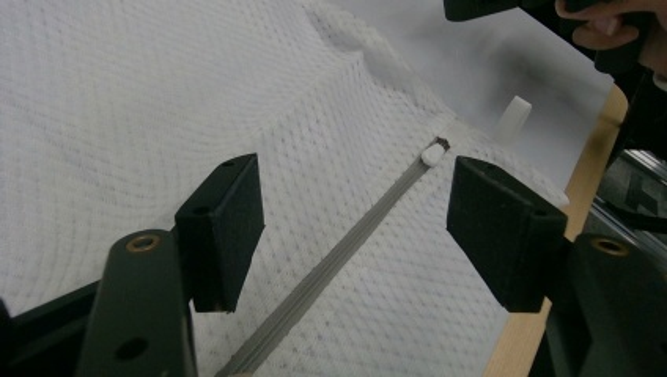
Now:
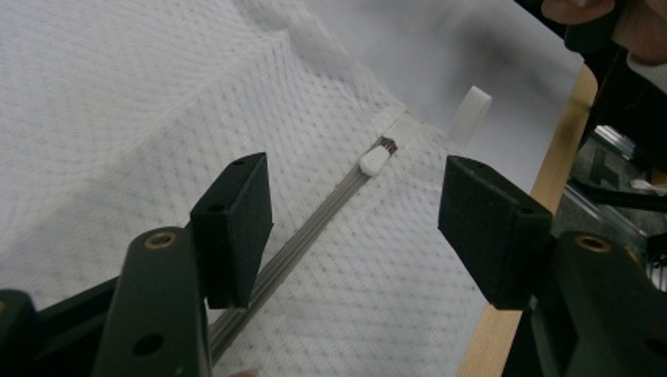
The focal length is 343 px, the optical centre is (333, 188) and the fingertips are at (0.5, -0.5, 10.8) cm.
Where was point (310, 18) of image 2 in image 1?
[382, 41]
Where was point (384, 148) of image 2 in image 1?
[440, 145]
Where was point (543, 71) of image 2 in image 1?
[574, 89]
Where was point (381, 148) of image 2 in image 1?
[437, 145]
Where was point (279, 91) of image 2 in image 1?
[356, 98]
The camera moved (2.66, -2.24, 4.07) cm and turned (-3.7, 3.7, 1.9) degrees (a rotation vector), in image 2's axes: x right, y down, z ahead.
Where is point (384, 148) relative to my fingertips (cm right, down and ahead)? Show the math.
Match in image 1: (440, 145)
Lens distortion: small
With the camera's turn undone = (440, 145) rotated by (3.7, -3.7, -1.9) degrees = (415, 120)
Parallax in x = 415 - 384 = 31 px
Pixels from centre = 415 - 333 = 82 px
Depth = (focal length * move right - pixels from centre * move ahead) / parallax = (343 * 2.66 - 82 * 4.07) / 31 = (912.38 - 333.74) / 31 = 578.64 / 31 = 18.7 cm
Right of the camera = (x - centre x) * depth / focal length = (384 - 333) * 18.7 / 343 = 2.8 cm
Down from the camera = (y - centre y) * depth / focal length = (148 - 188) * 18.7 / 343 = -2.2 cm
Offset = (right, down, depth) - fingertips = (2.8, -2.2, 18.7) - (0.5, -0.5, 10.8) = (2.3, -1.7, 7.9) cm
Between the fingers? no
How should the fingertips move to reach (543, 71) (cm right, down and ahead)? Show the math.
Match in image 1: (574, 89)
Lens distortion: small
With the camera's turn undone = (574, 89) rotated by (3.7, -3.7, -1.9) degrees = (543, 62)
Parallax in y = 62 - 71 = -9 px, too small to triangulate
Depth by eye: about 27.8 cm
Right of the camera: about 17.2 cm
Down from the camera: about -9.6 cm
Offset = (right, down, depth) - fingertips = (17.2, -9.6, 27.8) - (0.5, -0.5, 10.8) = (16.7, -9.1, 17.0) cm
Between the fingers? no
